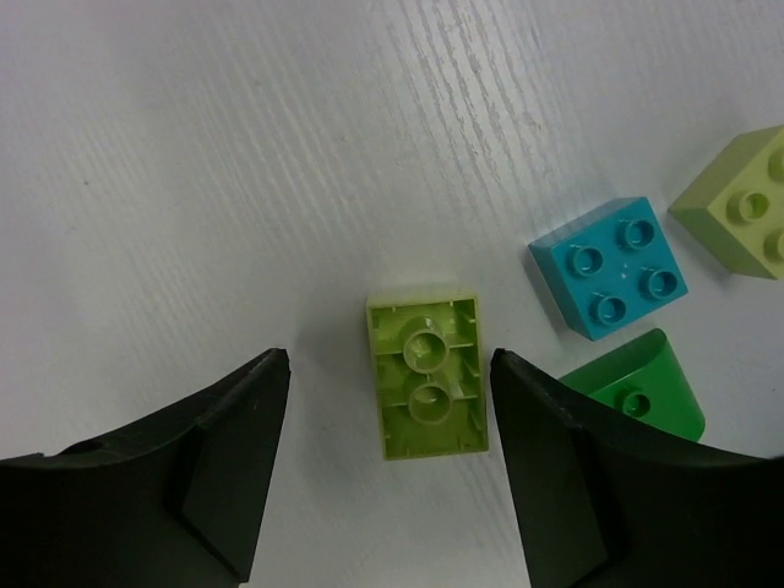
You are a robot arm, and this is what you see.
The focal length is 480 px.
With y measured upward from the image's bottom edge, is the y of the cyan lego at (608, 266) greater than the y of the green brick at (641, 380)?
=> yes
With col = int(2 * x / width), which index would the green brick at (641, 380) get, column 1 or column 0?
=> column 1
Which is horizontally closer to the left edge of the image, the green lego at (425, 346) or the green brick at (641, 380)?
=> the green lego
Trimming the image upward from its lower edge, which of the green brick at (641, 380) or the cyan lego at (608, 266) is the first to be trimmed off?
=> the green brick
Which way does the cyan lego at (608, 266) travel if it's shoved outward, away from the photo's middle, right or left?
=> right
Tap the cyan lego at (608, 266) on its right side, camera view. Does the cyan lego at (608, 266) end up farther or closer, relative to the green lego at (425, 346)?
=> closer
